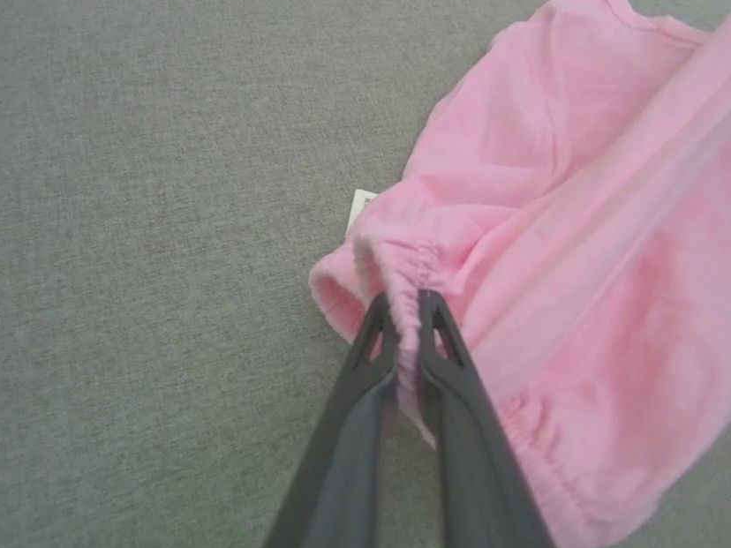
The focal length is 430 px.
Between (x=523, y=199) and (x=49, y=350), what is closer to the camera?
(x=49, y=350)

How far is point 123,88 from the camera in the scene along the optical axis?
7.93 inches

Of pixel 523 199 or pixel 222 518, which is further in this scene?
pixel 523 199

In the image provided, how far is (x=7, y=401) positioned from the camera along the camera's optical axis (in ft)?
0.465

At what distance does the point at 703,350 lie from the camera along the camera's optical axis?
16.8cm

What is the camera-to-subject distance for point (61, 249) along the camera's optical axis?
0.538 ft

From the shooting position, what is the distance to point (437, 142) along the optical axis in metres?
0.200

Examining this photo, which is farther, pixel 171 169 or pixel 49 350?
pixel 171 169

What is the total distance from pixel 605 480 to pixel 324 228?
14.5 cm

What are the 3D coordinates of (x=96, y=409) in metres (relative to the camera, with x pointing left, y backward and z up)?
(0.088, -0.143, -0.044)

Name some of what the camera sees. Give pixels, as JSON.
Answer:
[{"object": "gathered elastic waistband", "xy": [403, 277]}]

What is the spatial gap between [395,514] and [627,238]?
0.123 m

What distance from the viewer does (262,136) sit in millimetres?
196

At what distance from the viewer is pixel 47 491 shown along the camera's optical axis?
13.3cm

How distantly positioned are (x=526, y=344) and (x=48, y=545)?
0.157 meters

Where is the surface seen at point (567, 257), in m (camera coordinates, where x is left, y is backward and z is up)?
(-0.067, -0.138, 0.006)

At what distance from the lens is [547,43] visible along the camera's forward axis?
0.240m

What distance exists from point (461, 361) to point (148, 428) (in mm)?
112
